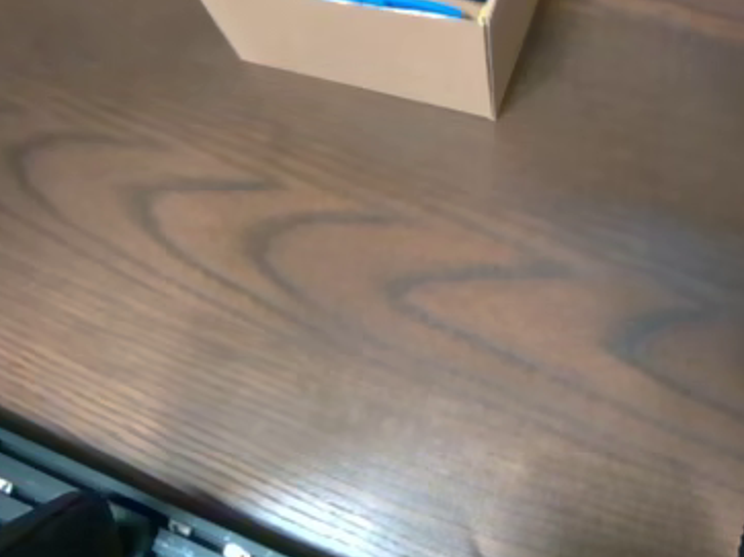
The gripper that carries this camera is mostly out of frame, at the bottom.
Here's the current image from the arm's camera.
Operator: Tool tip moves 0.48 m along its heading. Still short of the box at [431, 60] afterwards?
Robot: no
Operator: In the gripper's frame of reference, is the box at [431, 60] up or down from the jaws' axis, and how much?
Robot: 0.034 m up
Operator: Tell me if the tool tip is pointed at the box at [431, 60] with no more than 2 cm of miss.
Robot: no
